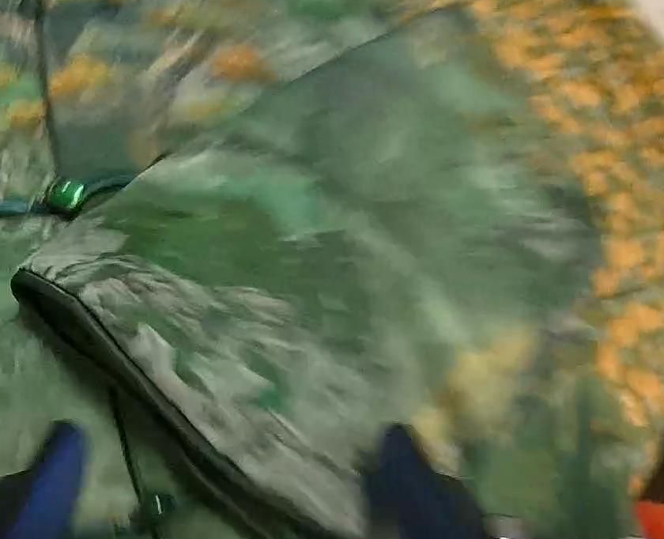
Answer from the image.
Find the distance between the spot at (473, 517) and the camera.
Around 8.6 centimeters.
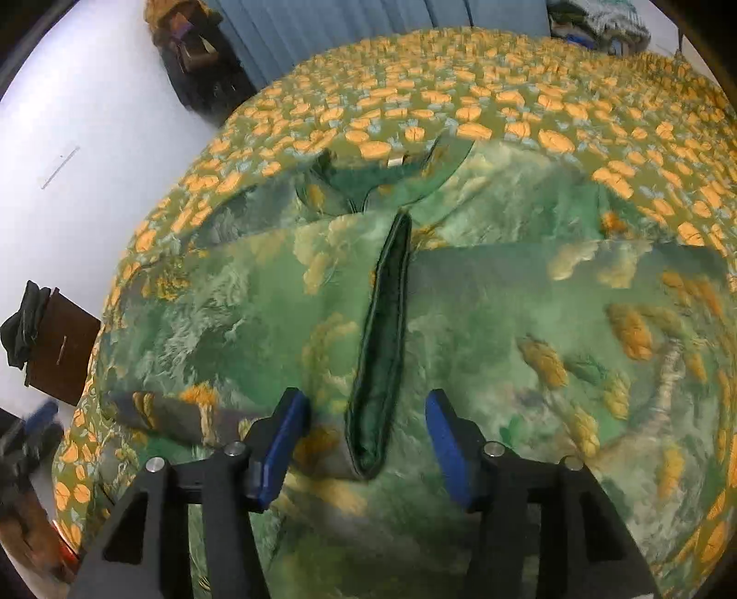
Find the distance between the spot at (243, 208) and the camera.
Around 25.1 centimeters.
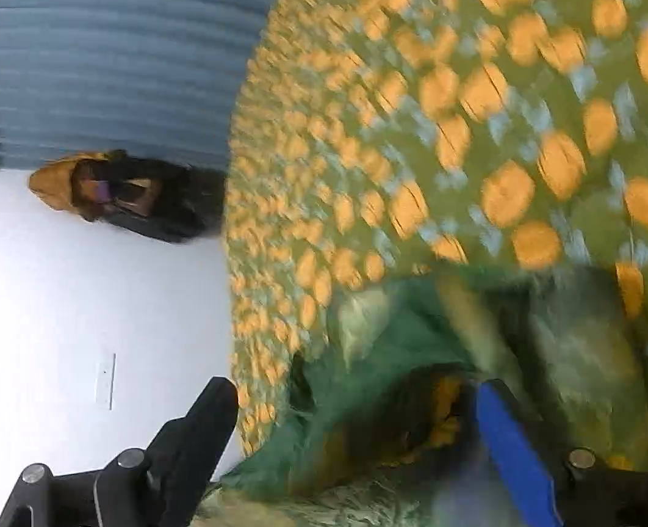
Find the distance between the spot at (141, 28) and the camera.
Around 172.4 centimeters.
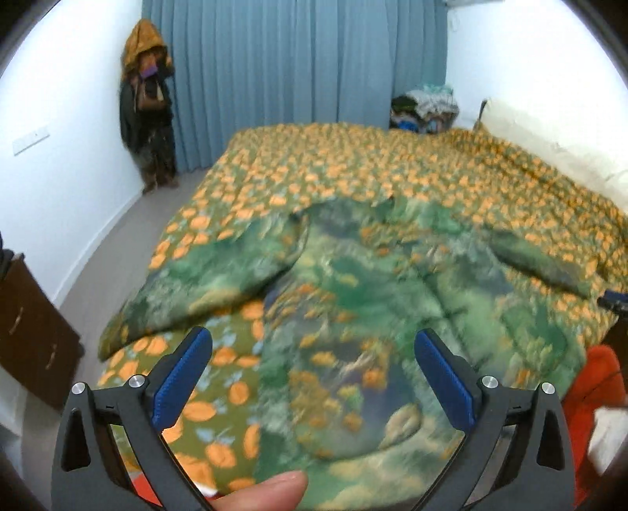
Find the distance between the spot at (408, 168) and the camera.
Around 92.9 centimeters.
